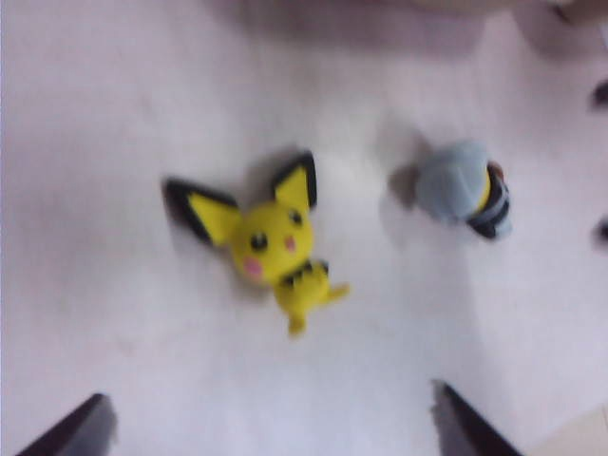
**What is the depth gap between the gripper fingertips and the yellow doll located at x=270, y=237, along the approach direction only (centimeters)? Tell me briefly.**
7.4 cm in the pointing direction.

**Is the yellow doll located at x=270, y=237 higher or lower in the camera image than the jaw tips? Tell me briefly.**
The yellow doll located at x=270, y=237 is higher in the camera image.

